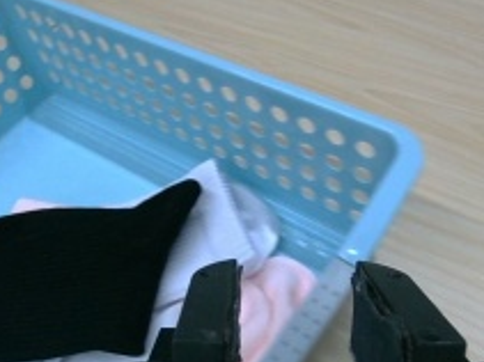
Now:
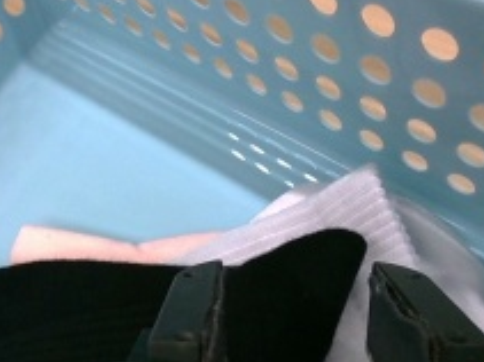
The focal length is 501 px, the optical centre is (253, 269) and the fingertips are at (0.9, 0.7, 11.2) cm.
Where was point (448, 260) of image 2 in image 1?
[254, 209]
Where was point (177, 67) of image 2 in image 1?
[122, 121]
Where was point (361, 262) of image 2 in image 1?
[199, 200]
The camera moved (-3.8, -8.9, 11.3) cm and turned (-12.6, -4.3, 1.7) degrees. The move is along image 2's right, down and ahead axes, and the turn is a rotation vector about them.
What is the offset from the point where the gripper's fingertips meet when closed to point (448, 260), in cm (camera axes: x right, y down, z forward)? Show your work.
Same point in image 1: (254, 209)
Lens distortion: small
Corrected for the turn = (254, 209) rotated by (12.6, 4.3, -1.7) degrees = (289, 91)
Parallax in y = 91 − 260 = -169 px
Pixels from centre = 91 − 269 = -178 px
Depth = (focal length × move down − pixels from centre × move ahead) ÷ parallax = (501 × (-8.9) − (-178) × 11.3) ÷ (-169) = (-4458.9 − (-2011.4)) ÷ (-169) = -2447.5 ÷ (-169) = 14.5 cm
Right of the camera = (x − centre x) × depth ÷ focal length = (448 − 253) × 14.5 ÷ 501 = 5.6 cm
Down from the camera = (y − centre y) × depth ÷ focal length = (260 − 269) × 14.5 ÷ 501 = -0.3 cm
From the fingertips = (right, down, depth) − fingertips = (5.6, -0.3, 14.5) − (0.9, 0.7, 11.2) = (4.7, -1.0, 3.3) cm
Between the fingers? no
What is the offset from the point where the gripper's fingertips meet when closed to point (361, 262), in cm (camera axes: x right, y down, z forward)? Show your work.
Same point in image 1: (199, 200)
Lens distortion: small
Corrected for the turn = (199, 200) rotated by (12.6, 4.3, -1.7) degrees = (231, 84)
Parallax in y = 84 − 262 = -178 px
Pixels from centre = 84 − 269 = -185 px
Depth = (focal length × move down − pixels from centre × move ahead) ÷ parallax = (501 × (-8.9) − (-185) × 11.3) ÷ (-178) = (-4458.9 − (-2090.5)) ÷ (-178) = -2368.4 ÷ (-178) = 13.3 cm
Right of the camera = (x − centre x) × depth ÷ focal length = (361 − 253) × 13.3 ÷ 501 = 2.9 cm
Down from the camera = (y − centre y) × depth ÷ focal length = (262 − 269) × 13.3 ÷ 501 = -0.2 cm
From the fingertips = (right, down, depth) − fingertips = (2.9, -0.2, 13.3) − (0.9, 0.7, 11.2) = (2.0, -0.9, 2.1) cm
Between the fingers? no
